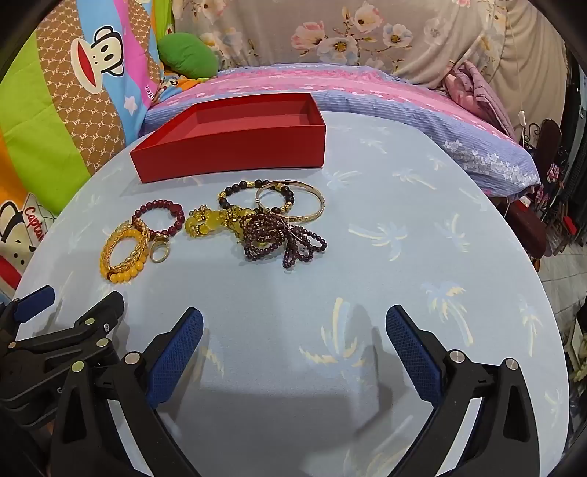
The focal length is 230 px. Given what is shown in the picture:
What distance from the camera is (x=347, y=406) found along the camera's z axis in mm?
97

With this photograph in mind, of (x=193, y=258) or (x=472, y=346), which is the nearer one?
(x=472, y=346)

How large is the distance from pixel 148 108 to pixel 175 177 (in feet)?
1.49

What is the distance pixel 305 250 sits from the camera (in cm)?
16.8

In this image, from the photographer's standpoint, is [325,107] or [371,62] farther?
[371,62]

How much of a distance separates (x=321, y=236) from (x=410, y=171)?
169mm

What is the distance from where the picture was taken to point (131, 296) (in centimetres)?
14.1

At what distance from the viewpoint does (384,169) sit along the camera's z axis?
0.25m

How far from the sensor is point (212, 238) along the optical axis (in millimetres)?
180

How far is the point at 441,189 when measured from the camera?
8.86 inches

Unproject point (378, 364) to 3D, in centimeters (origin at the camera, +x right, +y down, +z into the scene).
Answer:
(4.8, 6.7, 11.1)

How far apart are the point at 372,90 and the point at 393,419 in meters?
0.74

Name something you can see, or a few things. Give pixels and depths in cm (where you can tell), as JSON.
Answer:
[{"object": "green cushion", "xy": [187, 55]}, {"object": "gold ring", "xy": [160, 253]}, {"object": "light blue palm-print cloth", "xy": [404, 238], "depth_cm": 17.4}, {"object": "dark purple bead strand", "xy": [272, 236]}, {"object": "thin gold bangle", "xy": [312, 216]}, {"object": "empty red box", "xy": [235, 157], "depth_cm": 23.3}]

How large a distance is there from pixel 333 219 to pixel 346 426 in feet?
0.51

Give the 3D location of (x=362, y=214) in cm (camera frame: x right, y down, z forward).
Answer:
(6.0, -2.8, 19.4)

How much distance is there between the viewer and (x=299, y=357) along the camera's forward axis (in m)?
0.12

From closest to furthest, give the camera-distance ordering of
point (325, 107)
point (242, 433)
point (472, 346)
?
point (242, 433) < point (472, 346) < point (325, 107)

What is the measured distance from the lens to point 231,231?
0.18 metres
